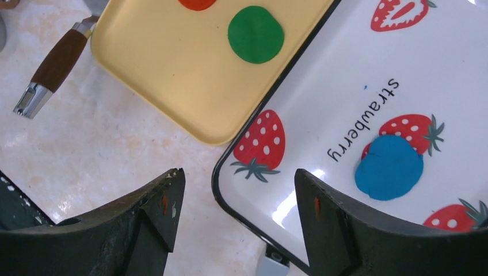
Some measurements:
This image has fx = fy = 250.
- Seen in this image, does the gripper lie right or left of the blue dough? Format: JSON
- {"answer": "left"}
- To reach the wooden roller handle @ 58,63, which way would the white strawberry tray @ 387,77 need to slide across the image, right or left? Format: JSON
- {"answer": "left"}
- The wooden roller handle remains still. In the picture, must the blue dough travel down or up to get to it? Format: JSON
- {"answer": "up"}
